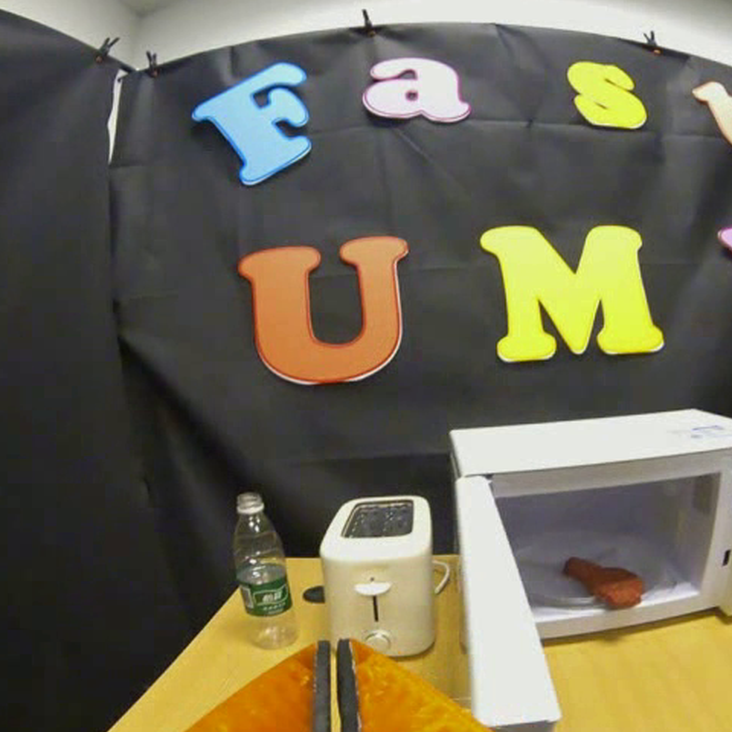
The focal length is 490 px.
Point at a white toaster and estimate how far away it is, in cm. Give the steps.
Location: (382, 572)
Edges: (324, 577), (435, 577)
Span in the image = 435 - 324 = 111 px
True span ≈ 11.1 cm
Depth = focal length * true span / span in the image = 490 * 11.1 / 111 = 49.0 cm
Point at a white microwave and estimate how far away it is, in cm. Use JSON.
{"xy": [647, 446], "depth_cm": 43.7}
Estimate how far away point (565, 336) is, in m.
0.80
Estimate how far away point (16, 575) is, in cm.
58.5
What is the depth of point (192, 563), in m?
0.86
